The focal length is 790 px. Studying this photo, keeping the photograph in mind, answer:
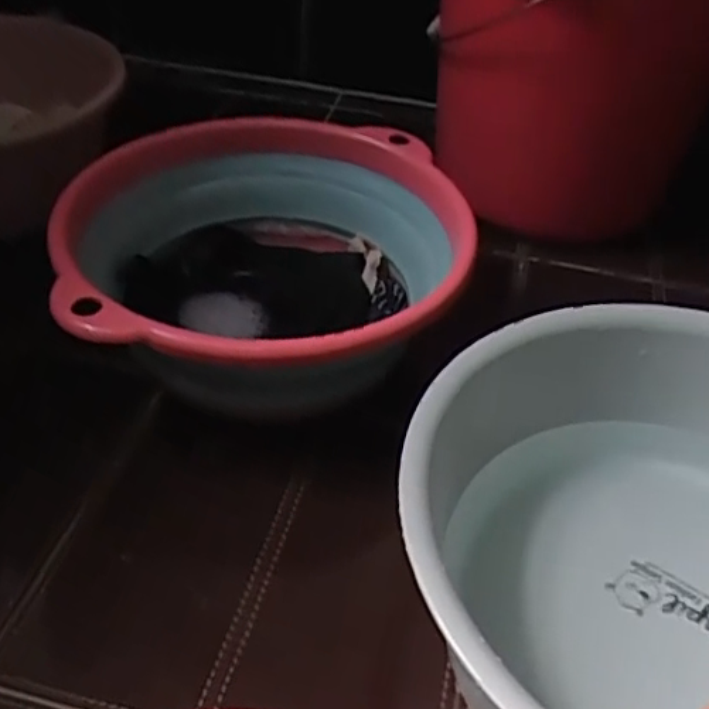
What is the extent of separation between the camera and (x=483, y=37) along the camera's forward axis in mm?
821

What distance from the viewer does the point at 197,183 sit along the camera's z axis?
83.7cm

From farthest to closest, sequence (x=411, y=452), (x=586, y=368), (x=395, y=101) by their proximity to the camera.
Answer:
(x=395, y=101) > (x=586, y=368) > (x=411, y=452)

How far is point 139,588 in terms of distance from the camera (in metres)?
0.746

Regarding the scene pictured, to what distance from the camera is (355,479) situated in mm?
699

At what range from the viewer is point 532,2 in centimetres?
75.1

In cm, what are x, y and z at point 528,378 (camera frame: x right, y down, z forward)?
(13.1, 1.8, 59.7)

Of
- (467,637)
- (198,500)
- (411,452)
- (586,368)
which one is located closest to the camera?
(467,637)

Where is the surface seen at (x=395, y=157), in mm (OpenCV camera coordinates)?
(41, -197, 795)

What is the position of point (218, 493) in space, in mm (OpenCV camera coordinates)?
(-123, 125, 717)

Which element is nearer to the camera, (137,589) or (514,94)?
(137,589)

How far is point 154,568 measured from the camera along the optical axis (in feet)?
2.435

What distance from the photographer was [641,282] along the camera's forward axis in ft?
2.957

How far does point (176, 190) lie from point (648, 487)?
1.792 feet

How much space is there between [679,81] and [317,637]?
708mm

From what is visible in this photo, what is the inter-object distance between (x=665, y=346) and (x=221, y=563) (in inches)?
17.12

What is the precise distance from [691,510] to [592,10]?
0.464 m

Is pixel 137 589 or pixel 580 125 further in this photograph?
pixel 580 125

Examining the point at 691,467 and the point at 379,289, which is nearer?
the point at 691,467

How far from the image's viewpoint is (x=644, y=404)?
0.636 m

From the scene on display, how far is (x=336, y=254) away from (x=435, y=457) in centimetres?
33.1

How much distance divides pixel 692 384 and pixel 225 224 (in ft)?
1.590

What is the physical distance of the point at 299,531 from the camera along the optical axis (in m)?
0.715
